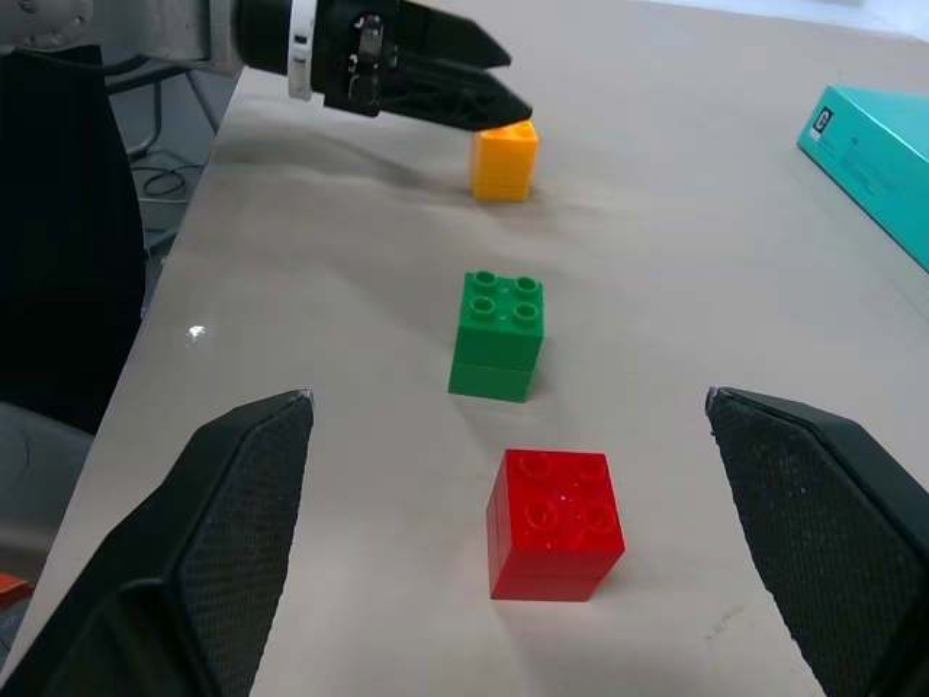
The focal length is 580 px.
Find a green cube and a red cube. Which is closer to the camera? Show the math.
Green cube: at (500, 333), depth ≈ 20.6 cm
Red cube: at (555, 522), depth ≈ 15.2 cm
Compare the depths: 15.2 < 20.6
Answer: red cube
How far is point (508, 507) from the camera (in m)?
0.157
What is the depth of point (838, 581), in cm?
6.9
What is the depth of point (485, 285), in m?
0.213
